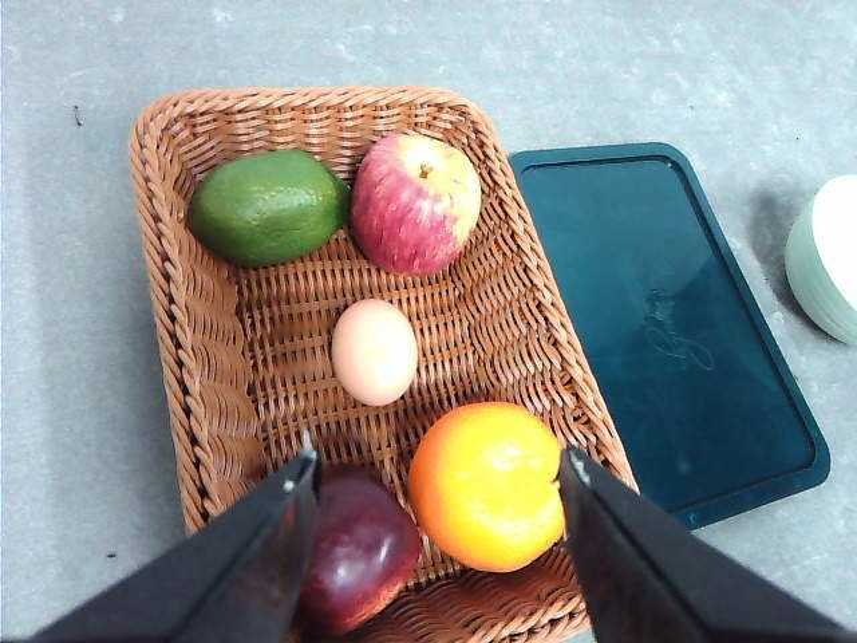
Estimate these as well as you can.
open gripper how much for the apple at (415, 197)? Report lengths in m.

0.067 metres

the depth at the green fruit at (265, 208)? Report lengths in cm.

30.4 centimetres

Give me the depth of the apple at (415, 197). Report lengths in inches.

12.2 inches

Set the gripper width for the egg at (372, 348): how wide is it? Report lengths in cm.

4.3 centimetres

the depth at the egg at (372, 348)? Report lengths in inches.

12.0 inches

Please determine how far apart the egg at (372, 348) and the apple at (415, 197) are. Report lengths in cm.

8.0 centimetres

